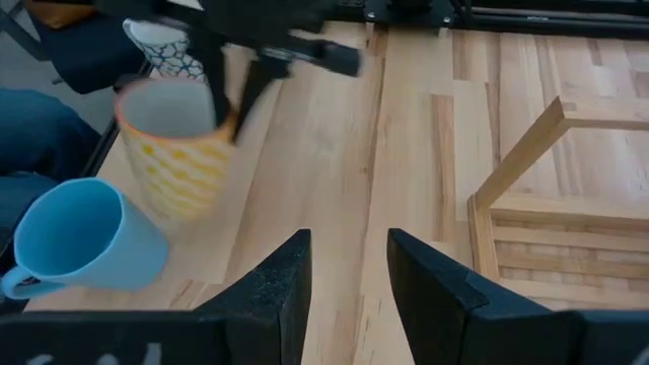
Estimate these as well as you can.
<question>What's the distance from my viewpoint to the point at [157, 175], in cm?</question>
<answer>24.2 centimetres</answer>
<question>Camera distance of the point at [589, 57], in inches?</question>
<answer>17.6 inches</answer>
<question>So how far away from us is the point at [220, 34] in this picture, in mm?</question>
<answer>216 millimetres</answer>
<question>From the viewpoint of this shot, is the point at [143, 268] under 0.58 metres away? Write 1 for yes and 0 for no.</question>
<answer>1</answer>
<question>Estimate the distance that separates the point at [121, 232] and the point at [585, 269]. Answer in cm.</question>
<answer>41.8 centimetres</answer>
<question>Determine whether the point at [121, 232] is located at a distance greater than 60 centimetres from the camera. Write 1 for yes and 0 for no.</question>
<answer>0</answer>
